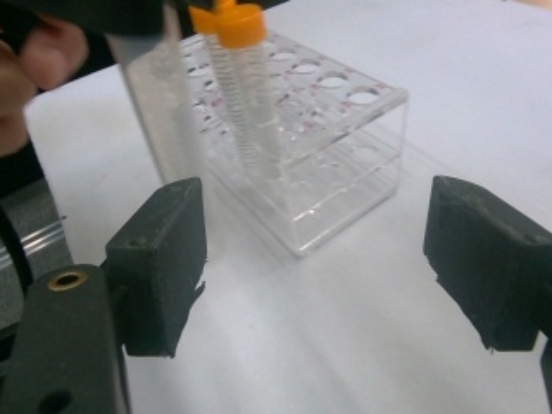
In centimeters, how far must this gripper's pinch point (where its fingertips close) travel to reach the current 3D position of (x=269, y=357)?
9.4

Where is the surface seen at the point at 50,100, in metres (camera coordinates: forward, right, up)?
(0.395, -0.233, 0.110)

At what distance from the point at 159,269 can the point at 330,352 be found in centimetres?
12.7

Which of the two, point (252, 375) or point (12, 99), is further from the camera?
point (252, 375)

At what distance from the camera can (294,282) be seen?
205 mm

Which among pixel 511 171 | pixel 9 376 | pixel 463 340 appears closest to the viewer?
pixel 9 376

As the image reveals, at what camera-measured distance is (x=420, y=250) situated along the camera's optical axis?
0.676 feet

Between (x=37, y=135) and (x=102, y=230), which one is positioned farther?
(x=37, y=135)

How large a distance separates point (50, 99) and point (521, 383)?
457 mm

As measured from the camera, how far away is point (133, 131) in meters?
0.33

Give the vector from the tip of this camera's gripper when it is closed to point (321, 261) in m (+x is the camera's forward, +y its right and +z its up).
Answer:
(0.099, 0.013, -0.024)

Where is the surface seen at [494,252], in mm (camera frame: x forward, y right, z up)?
(72, 43, -9)

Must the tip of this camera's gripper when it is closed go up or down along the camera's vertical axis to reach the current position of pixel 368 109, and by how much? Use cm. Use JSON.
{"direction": "up", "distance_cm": 5.4}

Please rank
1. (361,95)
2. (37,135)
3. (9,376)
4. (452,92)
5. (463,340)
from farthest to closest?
(37,135), (452,92), (361,95), (463,340), (9,376)

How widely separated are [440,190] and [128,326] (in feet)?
0.24

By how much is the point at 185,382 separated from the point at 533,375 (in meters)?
0.15

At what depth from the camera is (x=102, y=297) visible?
2.54 inches

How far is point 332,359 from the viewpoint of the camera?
0.17 m

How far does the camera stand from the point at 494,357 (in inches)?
6.39

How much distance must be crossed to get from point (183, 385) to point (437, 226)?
0.14m

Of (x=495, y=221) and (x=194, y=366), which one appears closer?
(x=495, y=221)

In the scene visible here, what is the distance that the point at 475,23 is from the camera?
0.38m

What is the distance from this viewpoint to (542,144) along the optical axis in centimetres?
24.8

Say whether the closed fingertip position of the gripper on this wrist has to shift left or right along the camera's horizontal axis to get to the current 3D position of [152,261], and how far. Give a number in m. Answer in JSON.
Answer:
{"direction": "left", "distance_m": 0.036}

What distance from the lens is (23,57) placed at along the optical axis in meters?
0.14

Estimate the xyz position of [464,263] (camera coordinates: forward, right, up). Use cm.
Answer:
(8.1, 4.2, -1.2)

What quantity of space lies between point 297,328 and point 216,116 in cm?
13.0
